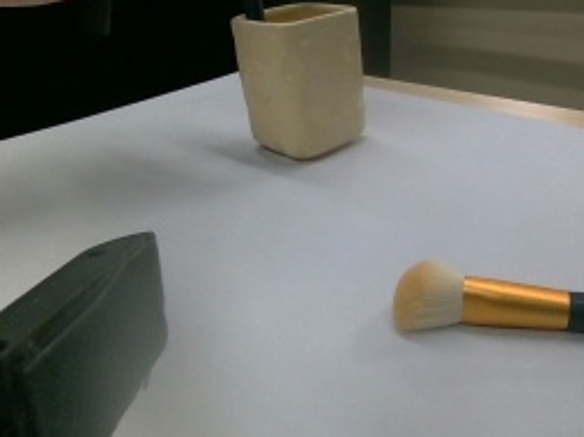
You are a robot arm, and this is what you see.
The width across the cup works out to 96 millimeters.
